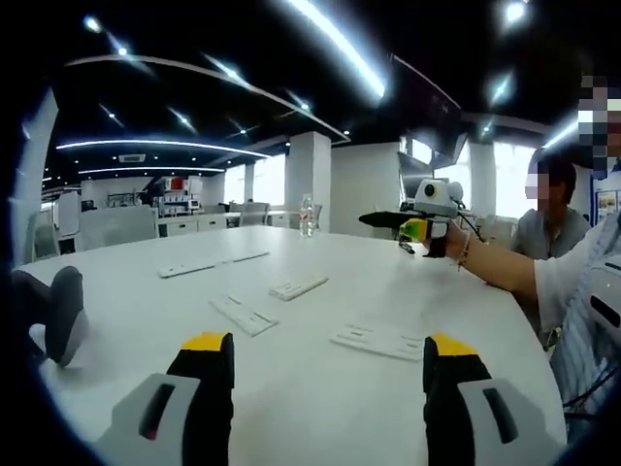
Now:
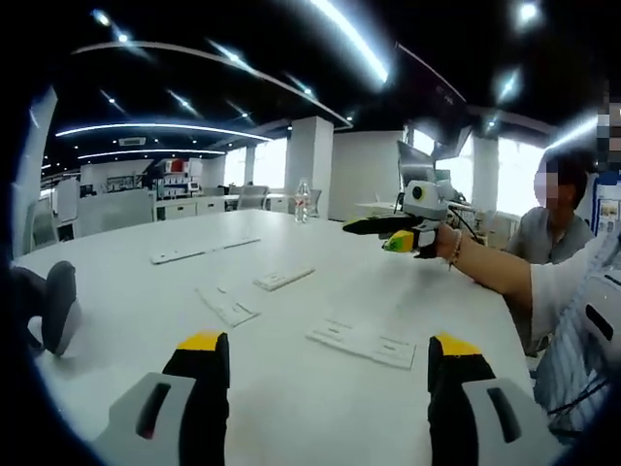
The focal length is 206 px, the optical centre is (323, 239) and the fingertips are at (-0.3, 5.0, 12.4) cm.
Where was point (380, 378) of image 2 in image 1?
[408, 374]
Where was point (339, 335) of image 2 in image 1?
[362, 337]
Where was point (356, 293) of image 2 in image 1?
[374, 298]
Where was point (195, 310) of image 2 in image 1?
[210, 321]
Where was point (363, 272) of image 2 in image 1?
[378, 278]
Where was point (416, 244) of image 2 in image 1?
[429, 234]
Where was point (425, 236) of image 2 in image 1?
[437, 227]
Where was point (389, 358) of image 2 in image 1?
[413, 355]
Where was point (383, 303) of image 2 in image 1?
[402, 305]
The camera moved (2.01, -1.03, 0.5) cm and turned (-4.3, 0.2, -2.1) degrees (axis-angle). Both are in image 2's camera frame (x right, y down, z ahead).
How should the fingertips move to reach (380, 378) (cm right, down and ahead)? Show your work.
Same point in image 1: (408, 374)
Lens distortion: too large to triangulate
Depth by eye ≈ 13.6 cm
Right of the camera ≈ 4.7 cm
Down from the camera ≈ 11.4 cm
Offset = (right, down, depth) - fingertips = (4.7, 11.4, 13.6) - (-0.3, 5.0, 12.4) = (5.0, 6.4, 1.2) cm
Between the fingers? no
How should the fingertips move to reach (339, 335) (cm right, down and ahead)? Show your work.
Same point in image 1: (362, 337)
Lens distortion: too large to triangulate
Depth by eye ≈ 19.4 cm
Right of the camera ≈ 1.6 cm
Down from the camera ≈ 9.8 cm
Offset = (right, down, depth) - fingertips = (1.6, 9.8, 19.4) - (-0.3, 5.0, 12.4) = (1.9, 4.8, 7.0) cm
Between the fingers? no
